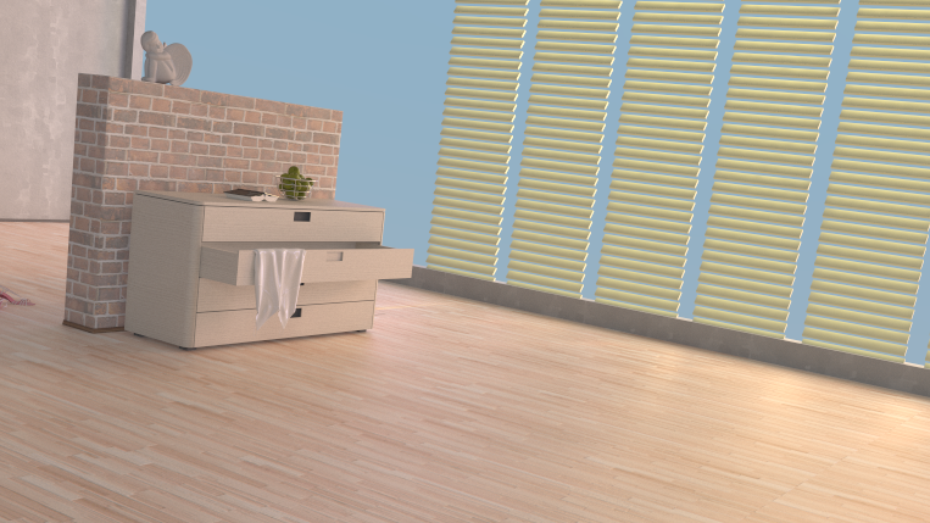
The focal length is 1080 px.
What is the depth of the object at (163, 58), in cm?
466.0
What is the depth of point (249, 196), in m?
4.713
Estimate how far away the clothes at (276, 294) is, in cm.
443.9
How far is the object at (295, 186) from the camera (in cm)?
503.1
